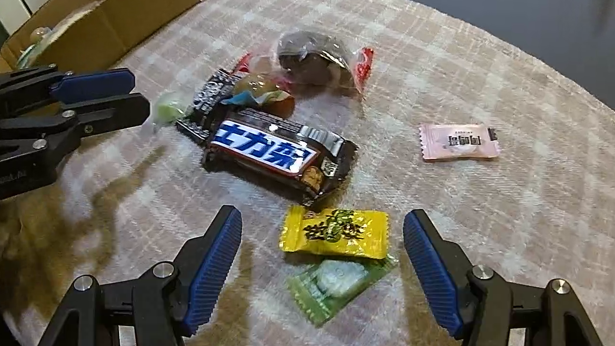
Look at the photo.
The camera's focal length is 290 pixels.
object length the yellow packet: 5 cm
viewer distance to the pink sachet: 15 cm
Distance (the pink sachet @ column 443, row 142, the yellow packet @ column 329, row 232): 8 cm
